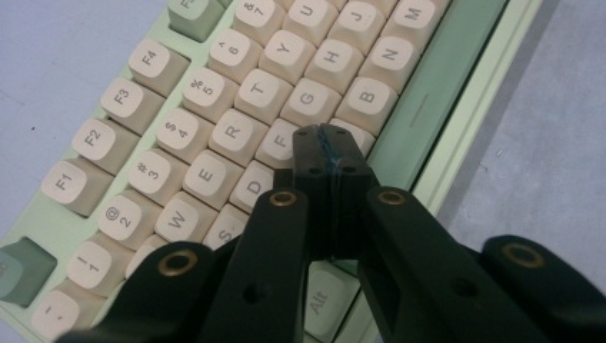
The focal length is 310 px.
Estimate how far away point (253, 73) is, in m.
0.118
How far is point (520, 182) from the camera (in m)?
0.120
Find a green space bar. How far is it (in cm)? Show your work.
Position in the image: (430, 100)
Edge pixels: (413, 76), (456, 98)
Size in the image = √((456 − 413)² + (98 − 76)²) = 48 px
Actual size ≈ 1.7 cm
Depth = focal length × actual size ÷ size in the image = 310 × 1.7 ÷ 48 = 11.0 cm
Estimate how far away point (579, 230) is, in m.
0.113
